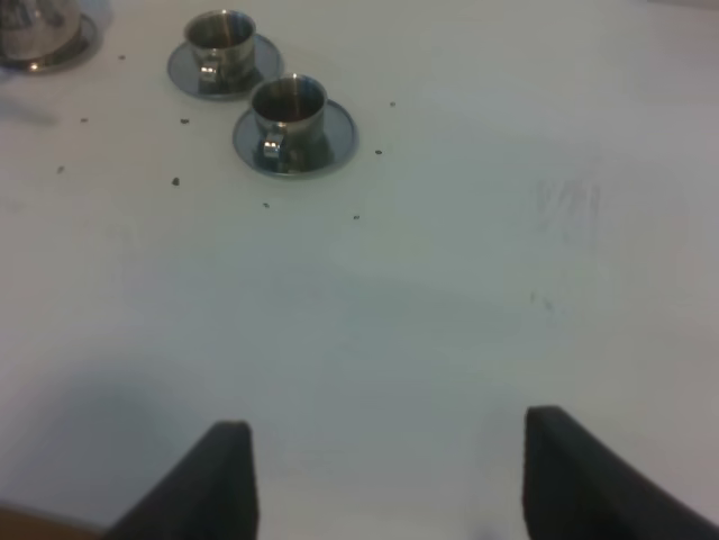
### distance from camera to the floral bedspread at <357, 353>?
I'd need a view that shows the floral bedspread, and this one doesn't.

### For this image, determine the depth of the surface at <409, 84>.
Around 585 millimetres

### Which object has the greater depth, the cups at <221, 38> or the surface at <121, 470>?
The cups at <221, 38>

